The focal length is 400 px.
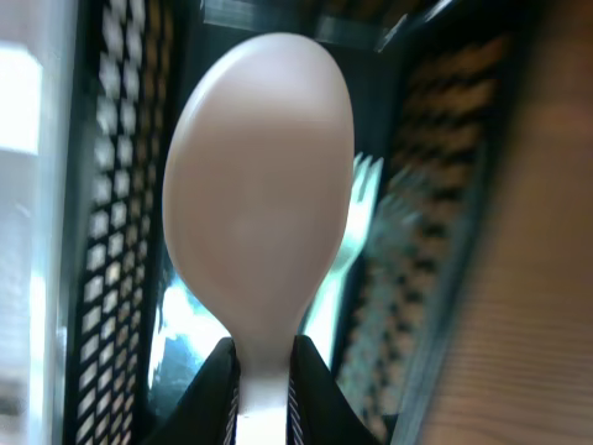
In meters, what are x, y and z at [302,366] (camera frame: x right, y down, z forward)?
(0.001, 0.029, 0.080)

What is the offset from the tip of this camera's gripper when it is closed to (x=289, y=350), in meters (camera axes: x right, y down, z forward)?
(0.007, -0.003, 0.004)

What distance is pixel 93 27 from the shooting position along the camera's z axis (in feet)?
0.345

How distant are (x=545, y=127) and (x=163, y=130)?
0.183 metres

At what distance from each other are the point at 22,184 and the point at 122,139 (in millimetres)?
98

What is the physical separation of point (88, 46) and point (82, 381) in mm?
114

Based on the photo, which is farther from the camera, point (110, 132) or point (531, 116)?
point (531, 116)

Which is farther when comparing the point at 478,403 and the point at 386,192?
the point at 478,403

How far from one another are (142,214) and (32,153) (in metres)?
0.075

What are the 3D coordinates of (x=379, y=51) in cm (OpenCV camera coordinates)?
(3.7, -7.8, 18.4)

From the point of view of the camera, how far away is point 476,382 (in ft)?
0.775

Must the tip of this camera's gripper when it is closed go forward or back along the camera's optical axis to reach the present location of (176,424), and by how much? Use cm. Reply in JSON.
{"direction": "back", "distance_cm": 3.4}

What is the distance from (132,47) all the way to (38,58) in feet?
0.283

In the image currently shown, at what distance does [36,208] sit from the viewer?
197mm

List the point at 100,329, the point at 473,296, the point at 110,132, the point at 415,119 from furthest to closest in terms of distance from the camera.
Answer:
the point at 473,296 > the point at 415,119 > the point at 100,329 > the point at 110,132

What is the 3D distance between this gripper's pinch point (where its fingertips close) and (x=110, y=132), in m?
0.089

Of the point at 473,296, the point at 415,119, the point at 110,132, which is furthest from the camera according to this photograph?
the point at 473,296

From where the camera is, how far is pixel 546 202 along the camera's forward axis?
21.3 centimetres

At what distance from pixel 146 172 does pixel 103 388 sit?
3.66 inches

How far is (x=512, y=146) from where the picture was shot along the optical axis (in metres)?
0.205

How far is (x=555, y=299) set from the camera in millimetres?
226

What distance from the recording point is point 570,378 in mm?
238

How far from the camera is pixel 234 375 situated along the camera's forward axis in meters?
0.090

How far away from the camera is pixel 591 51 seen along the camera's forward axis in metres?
0.197

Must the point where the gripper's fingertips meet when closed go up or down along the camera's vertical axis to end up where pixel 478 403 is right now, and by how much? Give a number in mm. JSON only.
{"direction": "down", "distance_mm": 70}

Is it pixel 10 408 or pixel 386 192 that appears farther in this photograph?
pixel 10 408

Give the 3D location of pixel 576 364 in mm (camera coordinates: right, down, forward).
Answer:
(154, 78, 236)
